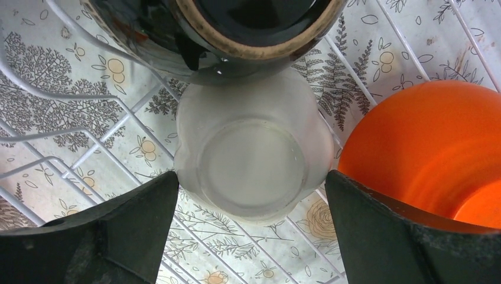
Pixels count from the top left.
Which way across the photo must the glossy dark brown bowl at 211,41 be dragged so that it reaches the orange bowl at 422,153? Answer right or left.
Answer: Right
To be at the glossy dark brown bowl at 211,41, must the orange bowl at 422,153 go farther from the camera or closer to it?
Answer: Closer
To put the glossy dark brown bowl at 211,41 at the orange bowl at 422,153, which way in the frame must it move? Answer with up or down.
Answer: Down
